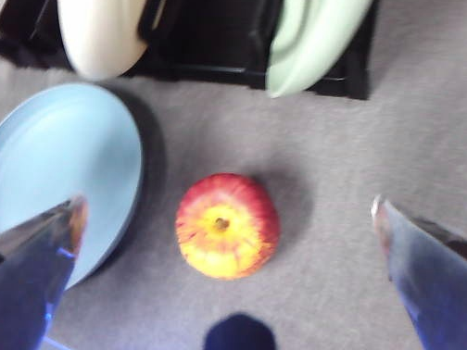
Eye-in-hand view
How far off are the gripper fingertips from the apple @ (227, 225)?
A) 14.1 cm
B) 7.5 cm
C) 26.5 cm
A) 14.1 cm

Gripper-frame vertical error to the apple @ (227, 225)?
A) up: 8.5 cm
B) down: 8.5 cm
B) down: 8.5 cm

